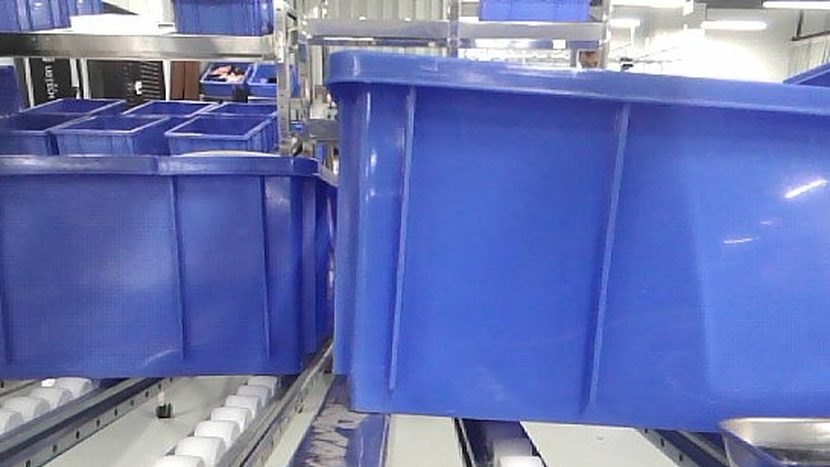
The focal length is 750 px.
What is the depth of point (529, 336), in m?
0.376
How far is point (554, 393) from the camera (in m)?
0.384
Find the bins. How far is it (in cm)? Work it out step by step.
Position in the image: (625, 245)
Endpoints: (619, 424), (636, 75)
Span in pixels = sqrt((636 - 619)^2 + (424 - 75)^2) = 349 px
Physical span ≈ 17.1 cm
Depth = focal length * physical span / span in pixels = 750 * 17.1 / 349 = 36.7 cm
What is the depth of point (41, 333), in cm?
57.5
